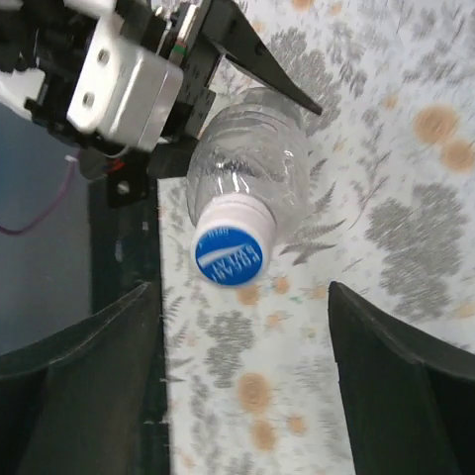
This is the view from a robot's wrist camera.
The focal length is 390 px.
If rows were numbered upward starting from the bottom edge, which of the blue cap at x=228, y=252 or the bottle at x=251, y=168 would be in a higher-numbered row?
The bottle

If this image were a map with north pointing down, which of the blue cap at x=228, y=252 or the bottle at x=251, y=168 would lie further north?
The blue cap

